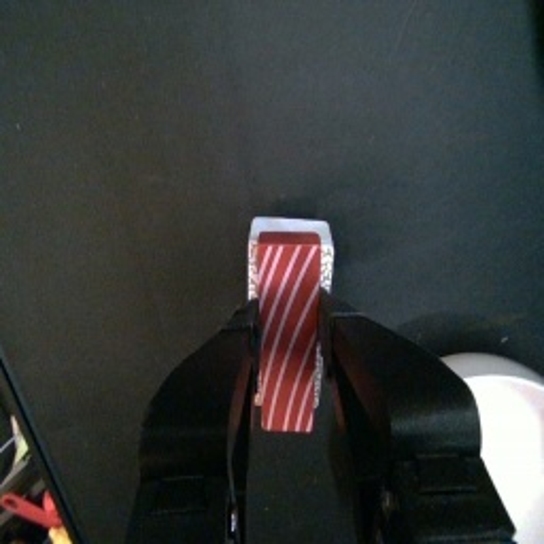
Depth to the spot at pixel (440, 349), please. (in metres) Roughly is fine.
0.18 m

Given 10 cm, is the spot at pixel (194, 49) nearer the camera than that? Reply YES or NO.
NO

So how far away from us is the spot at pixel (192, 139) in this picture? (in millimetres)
158 mm

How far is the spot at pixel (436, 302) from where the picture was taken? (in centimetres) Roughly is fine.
17 cm

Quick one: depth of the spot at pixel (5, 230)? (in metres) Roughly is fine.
0.17 m

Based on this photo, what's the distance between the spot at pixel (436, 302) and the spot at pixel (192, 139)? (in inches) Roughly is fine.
5 in

